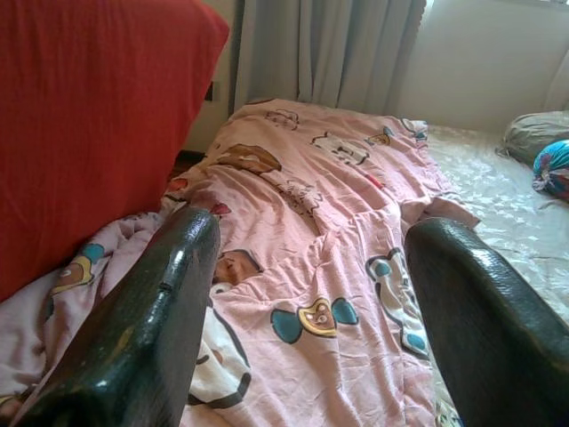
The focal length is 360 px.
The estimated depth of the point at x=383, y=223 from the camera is 0.681 m.
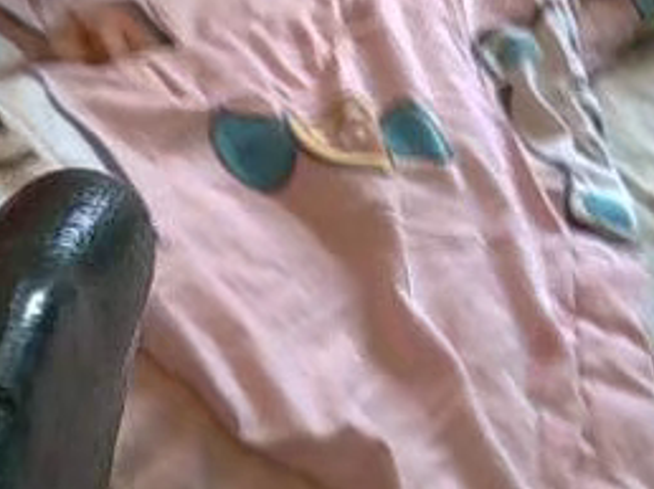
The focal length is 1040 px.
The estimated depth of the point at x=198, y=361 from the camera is 0.372 m.
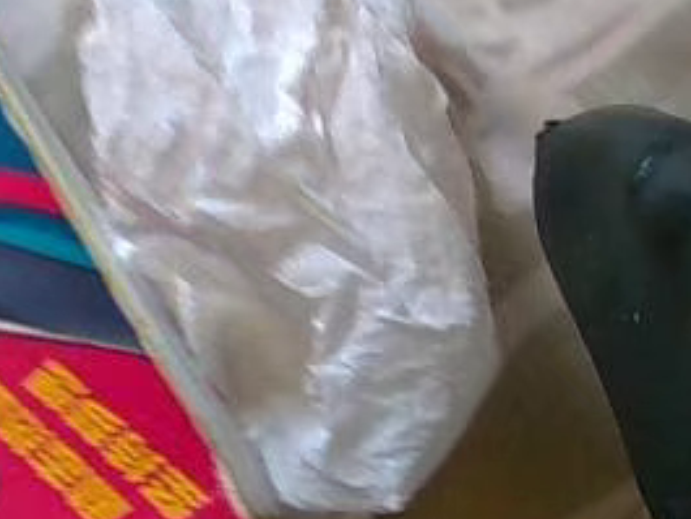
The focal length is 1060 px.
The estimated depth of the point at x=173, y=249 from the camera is 0.117 m.
